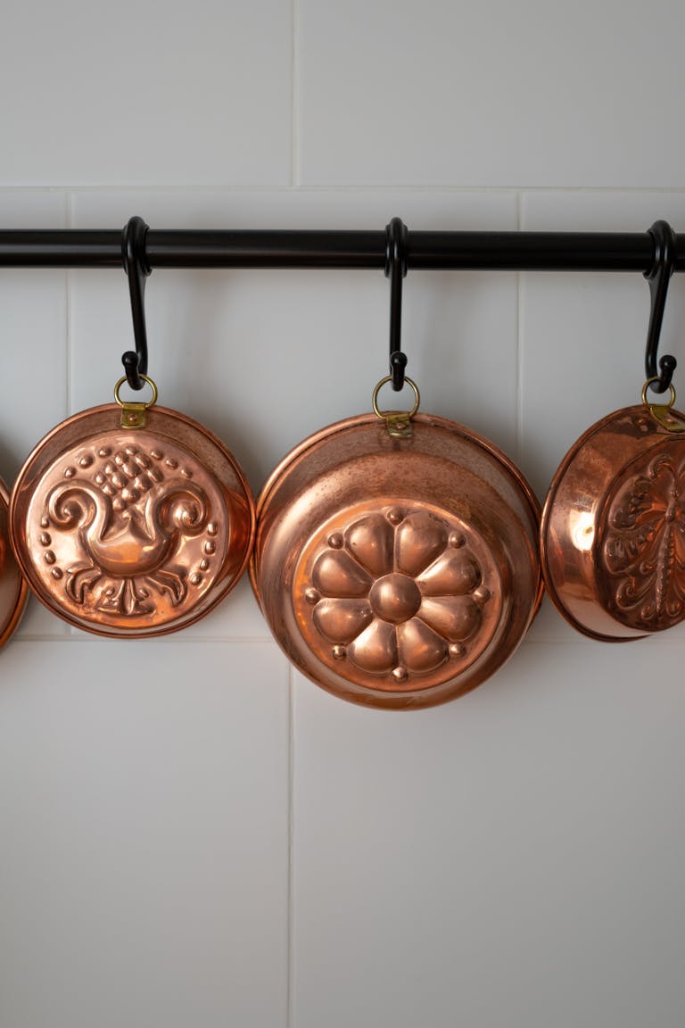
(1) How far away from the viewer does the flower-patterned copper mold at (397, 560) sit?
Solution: 60.8 cm.
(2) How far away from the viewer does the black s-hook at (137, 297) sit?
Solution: 61.7 cm.
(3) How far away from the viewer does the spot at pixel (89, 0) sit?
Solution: 65.1 cm.
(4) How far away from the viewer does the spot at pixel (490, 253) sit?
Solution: 61.2 cm.
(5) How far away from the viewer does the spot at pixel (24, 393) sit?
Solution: 66.5 cm.
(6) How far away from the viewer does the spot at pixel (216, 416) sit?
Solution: 66.3 cm.
